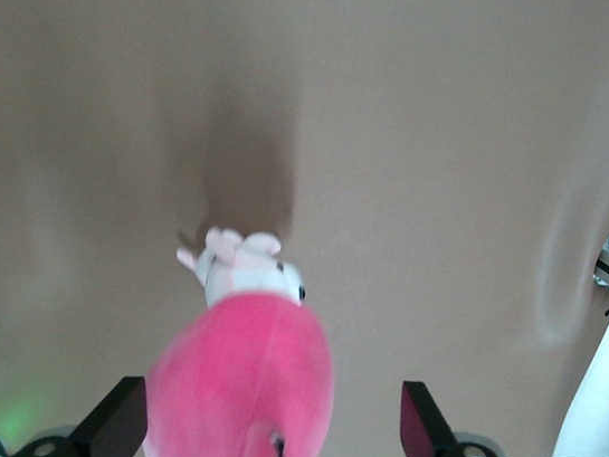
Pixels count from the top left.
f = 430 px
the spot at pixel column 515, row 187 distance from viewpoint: 57 cm
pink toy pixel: column 244, row 408
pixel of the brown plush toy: not in this picture
